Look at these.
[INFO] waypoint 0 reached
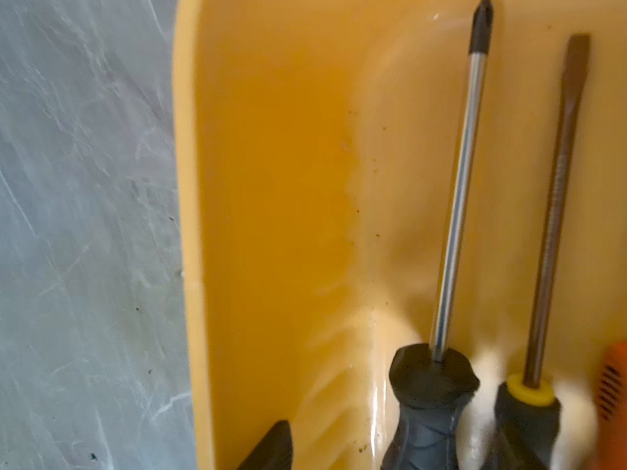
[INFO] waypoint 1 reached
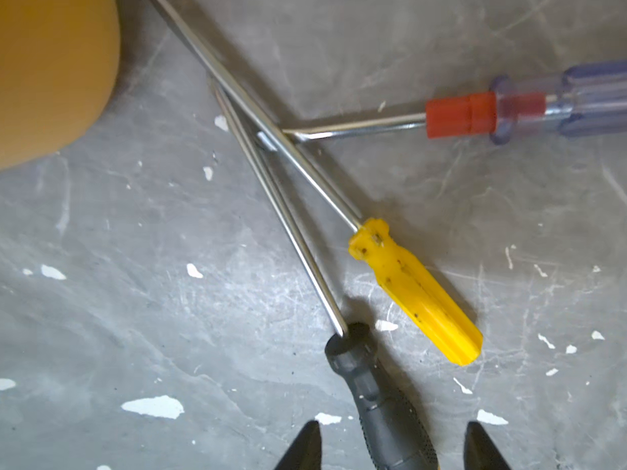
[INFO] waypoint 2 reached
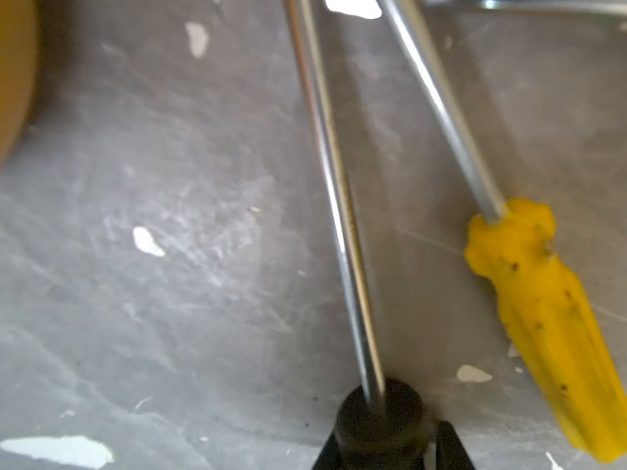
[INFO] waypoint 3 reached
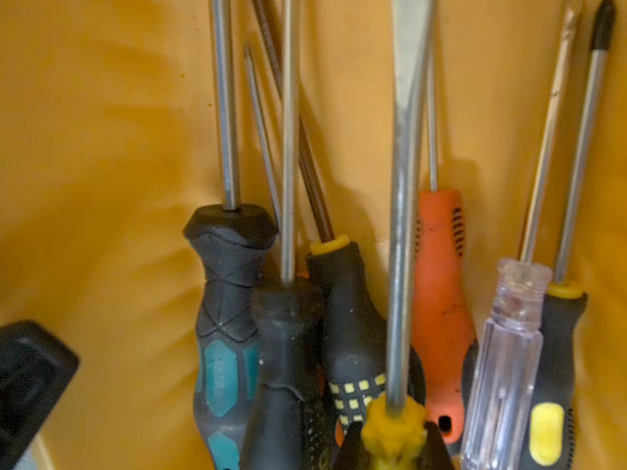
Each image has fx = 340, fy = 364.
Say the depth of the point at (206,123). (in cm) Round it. 13 centimeters
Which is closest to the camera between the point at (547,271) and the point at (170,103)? the point at (547,271)
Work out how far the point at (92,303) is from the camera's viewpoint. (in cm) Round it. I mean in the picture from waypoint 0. 21 centimeters
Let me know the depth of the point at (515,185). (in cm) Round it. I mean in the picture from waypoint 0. 10 centimeters
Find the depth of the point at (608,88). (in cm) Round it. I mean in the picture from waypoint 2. 5 centimeters
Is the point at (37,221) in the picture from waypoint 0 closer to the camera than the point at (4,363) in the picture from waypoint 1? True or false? false
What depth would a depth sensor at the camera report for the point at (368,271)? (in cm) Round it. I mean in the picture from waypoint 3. 12 centimeters
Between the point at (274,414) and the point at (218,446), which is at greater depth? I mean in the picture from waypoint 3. the point at (218,446)
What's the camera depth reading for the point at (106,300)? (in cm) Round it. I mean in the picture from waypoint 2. 8 centimeters
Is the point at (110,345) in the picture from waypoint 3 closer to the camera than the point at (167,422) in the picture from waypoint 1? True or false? true
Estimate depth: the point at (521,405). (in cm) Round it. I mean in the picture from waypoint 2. 8 centimeters
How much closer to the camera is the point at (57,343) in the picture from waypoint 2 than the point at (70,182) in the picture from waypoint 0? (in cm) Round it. 12 centimeters
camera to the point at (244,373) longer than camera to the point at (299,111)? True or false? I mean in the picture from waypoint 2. true
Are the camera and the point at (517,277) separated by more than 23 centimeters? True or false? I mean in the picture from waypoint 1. false
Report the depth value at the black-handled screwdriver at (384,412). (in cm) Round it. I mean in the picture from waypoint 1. 13 centimeters
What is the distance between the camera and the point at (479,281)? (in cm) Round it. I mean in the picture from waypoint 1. 13 centimeters
